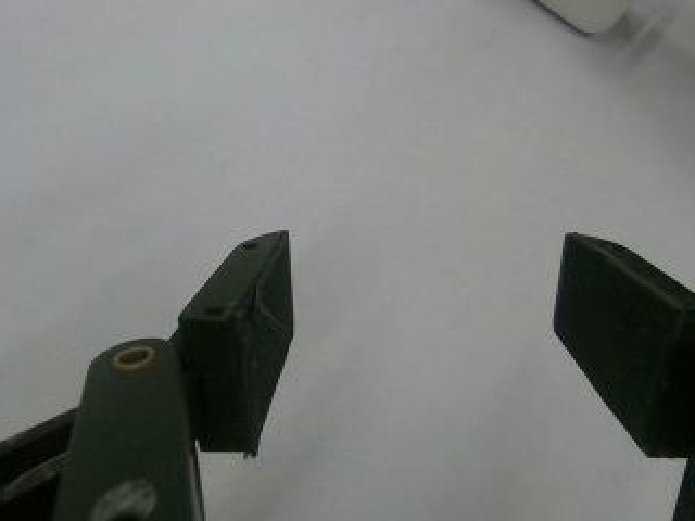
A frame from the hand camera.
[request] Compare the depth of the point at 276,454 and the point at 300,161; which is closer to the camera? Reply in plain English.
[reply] Pretty sure it's the point at 276,454.
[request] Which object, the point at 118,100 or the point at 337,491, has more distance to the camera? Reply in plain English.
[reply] That's the point at 118,100.
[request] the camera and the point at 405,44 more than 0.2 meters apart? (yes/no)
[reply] Yes
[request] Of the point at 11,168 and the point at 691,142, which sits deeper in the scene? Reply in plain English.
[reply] Probably the point at 691,142.
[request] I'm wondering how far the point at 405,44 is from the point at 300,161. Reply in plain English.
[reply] My estimate is 0.112 meters.
